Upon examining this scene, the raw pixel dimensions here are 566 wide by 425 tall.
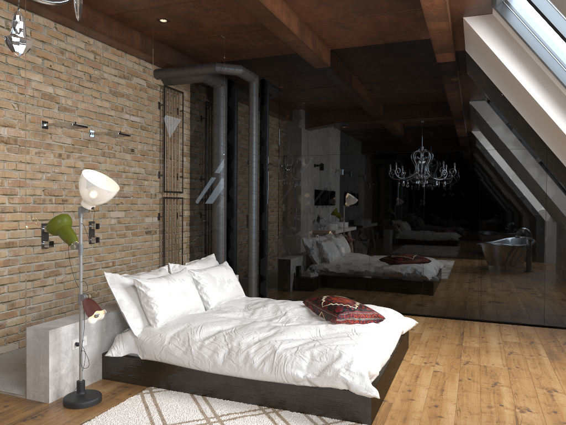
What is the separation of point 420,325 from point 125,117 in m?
3.81

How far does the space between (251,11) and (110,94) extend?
1.52 m

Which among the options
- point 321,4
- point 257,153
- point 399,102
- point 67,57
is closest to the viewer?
point 67,57

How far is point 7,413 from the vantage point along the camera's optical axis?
3147 millimetres

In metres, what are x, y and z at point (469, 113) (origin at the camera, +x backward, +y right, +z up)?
(-5.77, 2.20, 1.16)

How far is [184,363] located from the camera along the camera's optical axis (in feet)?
11.4

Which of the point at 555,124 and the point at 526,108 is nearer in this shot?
the point at 555,124

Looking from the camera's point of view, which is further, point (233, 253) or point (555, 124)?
point (233, 253)

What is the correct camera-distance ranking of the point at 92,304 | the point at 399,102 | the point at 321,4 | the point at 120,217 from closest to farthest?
the point at 92,304 < the point at 120,217 < the point at 321,4 < the point at 399,102

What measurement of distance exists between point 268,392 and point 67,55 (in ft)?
9.35

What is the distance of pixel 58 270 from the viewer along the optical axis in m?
3.63

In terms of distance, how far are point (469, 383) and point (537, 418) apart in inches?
25.1

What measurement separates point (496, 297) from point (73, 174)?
4696mm

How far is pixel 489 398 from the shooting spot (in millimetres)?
3461

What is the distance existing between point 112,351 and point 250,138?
3.63 m

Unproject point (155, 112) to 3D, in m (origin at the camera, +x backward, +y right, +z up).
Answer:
(-4.69, -1.22, 0.96)

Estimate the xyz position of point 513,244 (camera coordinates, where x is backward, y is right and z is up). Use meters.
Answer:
(-5.62, 2.64, -0.36)

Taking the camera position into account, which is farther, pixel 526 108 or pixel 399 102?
pixel 399 102

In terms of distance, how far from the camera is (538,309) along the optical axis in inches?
218

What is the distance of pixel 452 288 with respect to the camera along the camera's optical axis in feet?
19.3

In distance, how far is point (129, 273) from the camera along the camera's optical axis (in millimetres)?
4372

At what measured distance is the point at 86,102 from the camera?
387 centimetres

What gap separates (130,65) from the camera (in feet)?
14.3
